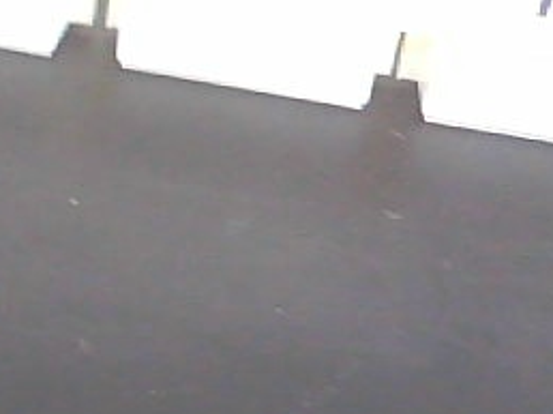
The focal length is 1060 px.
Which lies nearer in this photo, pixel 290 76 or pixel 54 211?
pixel 54 211

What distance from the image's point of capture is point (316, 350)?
0.369 metres

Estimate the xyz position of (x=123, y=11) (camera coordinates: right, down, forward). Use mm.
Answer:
(-76, -97, 522)

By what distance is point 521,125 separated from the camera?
53.2 cm

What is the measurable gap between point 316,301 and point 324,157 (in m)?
0.116

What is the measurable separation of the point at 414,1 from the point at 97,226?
189mm

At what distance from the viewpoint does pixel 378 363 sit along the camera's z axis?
0.369m

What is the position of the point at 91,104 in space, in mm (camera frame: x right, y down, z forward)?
(-89, -50, 506)

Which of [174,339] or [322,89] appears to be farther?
[322,89]

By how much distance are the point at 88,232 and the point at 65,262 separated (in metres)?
0.023

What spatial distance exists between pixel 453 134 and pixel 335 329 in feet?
0.597

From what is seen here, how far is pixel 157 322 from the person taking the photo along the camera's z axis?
36.8cm

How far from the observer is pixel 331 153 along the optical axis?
501mm

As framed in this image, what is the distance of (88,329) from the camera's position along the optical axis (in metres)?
0.357

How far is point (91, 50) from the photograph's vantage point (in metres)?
0.552

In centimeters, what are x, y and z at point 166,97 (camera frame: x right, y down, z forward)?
(-5.5, -5.5, 52.4)

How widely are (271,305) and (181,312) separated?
1.37 inches

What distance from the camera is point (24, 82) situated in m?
0.514

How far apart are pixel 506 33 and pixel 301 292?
17.7cm

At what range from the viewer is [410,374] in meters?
0.368

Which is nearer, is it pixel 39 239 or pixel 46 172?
pixel 39 239

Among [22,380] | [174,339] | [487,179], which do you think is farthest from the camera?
[487,179]

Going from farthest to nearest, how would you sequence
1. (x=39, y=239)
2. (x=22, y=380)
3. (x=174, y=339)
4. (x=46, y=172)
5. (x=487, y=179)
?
(x=487, y=179)
(x=46, y=172)
(x=39, y=239)
(x=174, y=339)
(x=22, y=380)
